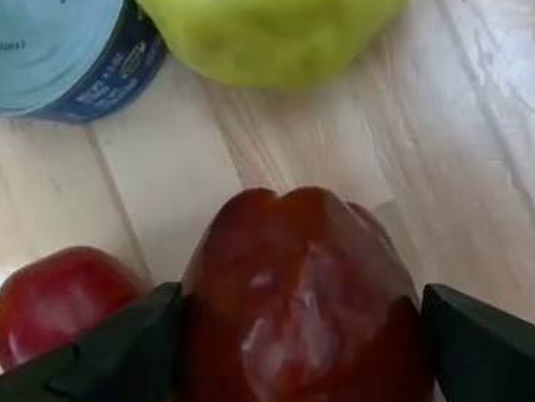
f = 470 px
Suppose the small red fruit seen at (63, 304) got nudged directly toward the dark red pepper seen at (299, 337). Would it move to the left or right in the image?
right

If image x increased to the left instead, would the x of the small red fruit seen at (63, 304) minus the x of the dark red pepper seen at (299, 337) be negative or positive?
positive

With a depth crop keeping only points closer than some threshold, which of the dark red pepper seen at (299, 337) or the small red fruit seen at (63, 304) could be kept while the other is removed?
the dark red pepper

